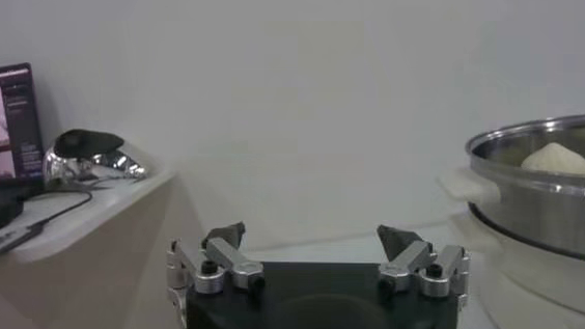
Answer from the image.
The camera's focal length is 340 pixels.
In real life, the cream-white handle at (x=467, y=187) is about 6.7 centimetres long.
